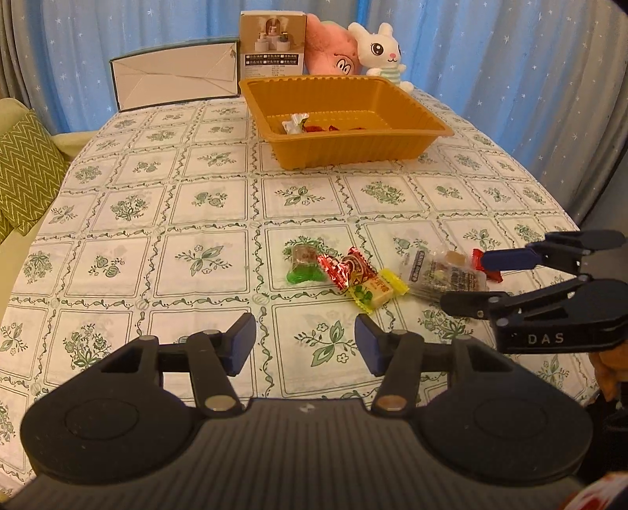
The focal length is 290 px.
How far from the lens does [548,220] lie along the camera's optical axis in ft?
1.134

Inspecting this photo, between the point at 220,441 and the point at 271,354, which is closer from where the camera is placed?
the point at 220,441

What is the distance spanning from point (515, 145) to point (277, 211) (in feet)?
3.674

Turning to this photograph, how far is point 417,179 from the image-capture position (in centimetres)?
37.1

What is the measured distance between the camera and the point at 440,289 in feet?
0.743

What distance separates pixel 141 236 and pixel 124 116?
1.292 ft

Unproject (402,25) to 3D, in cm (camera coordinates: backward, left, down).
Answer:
(-61.5, -26.9, -62.6)

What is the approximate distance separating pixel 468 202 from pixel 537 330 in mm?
281

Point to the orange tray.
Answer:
(345,151)

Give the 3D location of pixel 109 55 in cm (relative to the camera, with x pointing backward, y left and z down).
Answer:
(-70.5, 71.5, -69.9)

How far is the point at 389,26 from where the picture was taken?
0.524 meters

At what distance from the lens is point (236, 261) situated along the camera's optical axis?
0.842ft

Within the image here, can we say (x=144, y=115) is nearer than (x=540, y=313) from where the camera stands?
No

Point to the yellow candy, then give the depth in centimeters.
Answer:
(375, 289), 23.2 centimeters

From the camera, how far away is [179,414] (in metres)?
0.053

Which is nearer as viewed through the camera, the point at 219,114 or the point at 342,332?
the point at 342,332

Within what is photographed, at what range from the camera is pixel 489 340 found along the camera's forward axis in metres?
0.213

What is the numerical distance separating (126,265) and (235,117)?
334 millimetres

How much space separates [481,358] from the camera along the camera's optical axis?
76mm
